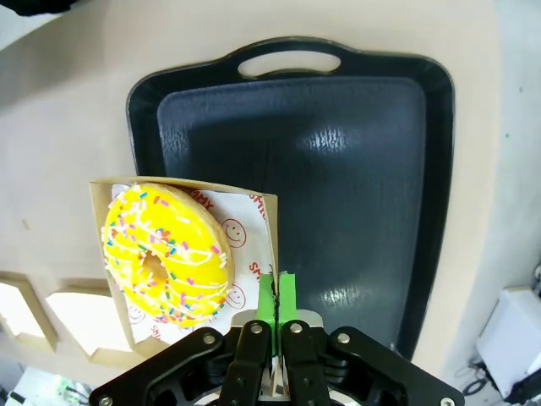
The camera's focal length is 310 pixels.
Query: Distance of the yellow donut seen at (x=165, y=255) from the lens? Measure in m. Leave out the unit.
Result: 0.147
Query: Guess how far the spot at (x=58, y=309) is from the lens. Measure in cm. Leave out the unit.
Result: 33.7
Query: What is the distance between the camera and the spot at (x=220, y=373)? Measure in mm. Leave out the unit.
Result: 97
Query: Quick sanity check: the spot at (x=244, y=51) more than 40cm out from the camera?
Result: Nope
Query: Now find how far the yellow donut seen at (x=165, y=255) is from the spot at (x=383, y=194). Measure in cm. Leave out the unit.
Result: 21.6
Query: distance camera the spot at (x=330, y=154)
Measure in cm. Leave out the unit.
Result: 27.2
